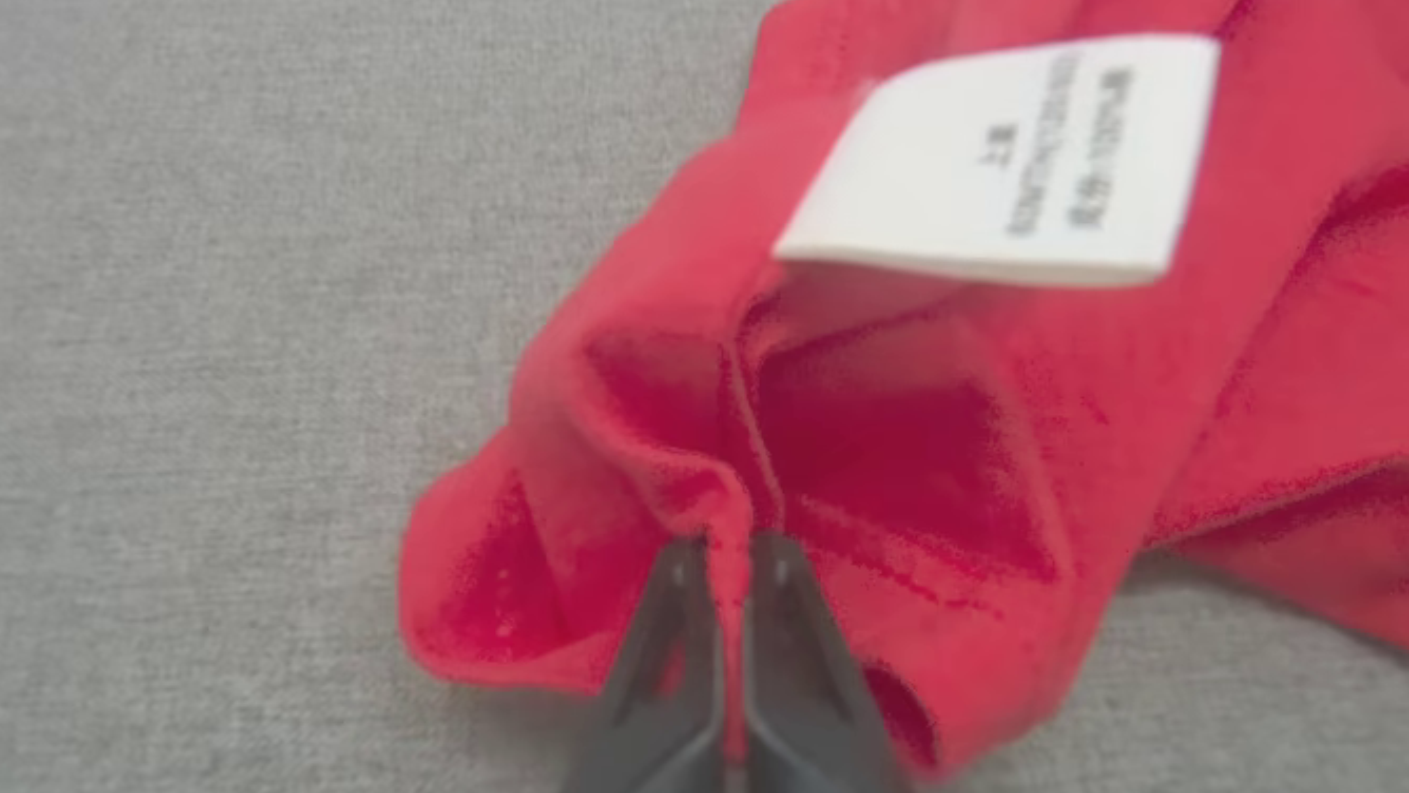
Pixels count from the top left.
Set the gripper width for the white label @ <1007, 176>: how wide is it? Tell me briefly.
For the white label @ <1007, 176>, the width is 3 centimetres.
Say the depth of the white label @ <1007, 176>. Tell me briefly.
From the lens, the white label @ <1007, 176> is about 8 centimetres away.
